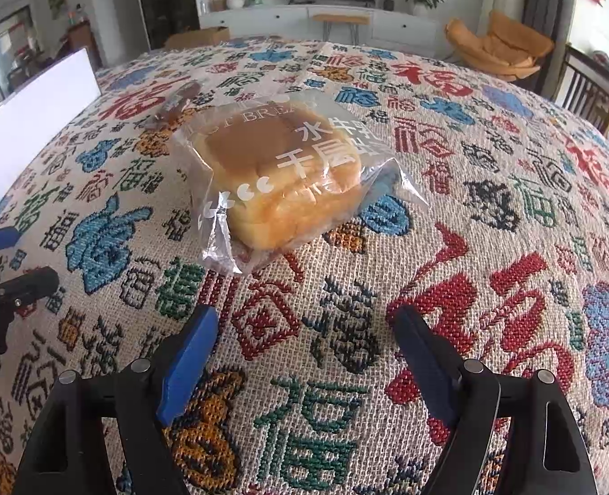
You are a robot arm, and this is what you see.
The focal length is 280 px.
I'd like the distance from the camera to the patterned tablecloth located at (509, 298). 12.1cm
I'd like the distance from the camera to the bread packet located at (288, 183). 11.1cm
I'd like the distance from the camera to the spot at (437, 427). 8.8cm
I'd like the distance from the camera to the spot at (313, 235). 13.8cm
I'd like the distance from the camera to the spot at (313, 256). 13.8cm
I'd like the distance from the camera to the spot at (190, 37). 193.6cm
